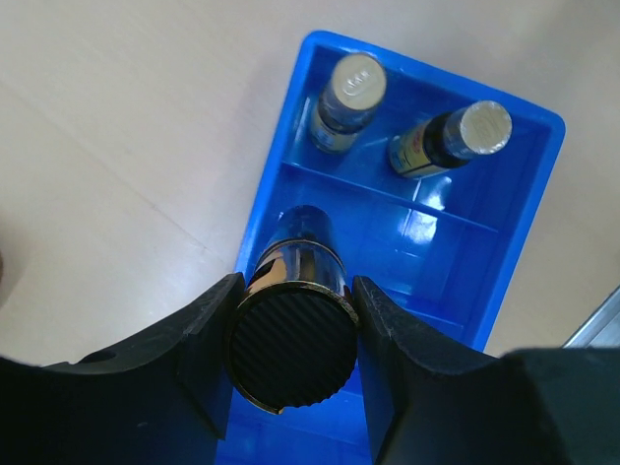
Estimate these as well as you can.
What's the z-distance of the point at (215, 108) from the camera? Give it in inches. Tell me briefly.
Roughly 13.4 inches from the viewpoint.
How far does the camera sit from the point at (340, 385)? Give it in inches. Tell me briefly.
Roughly 4.4 inches from the viewpoint.
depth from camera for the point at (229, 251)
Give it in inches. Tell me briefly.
14.1 inches or so.
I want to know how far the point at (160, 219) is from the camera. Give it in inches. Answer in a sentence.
Its depth is about 13.8 inches.
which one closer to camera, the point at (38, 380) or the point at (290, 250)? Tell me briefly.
The point at (38, 380).
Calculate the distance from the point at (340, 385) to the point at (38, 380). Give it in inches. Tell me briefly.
Approximately 3.4 inches.
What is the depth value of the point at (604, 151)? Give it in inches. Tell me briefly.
14.2 inches from the camera.
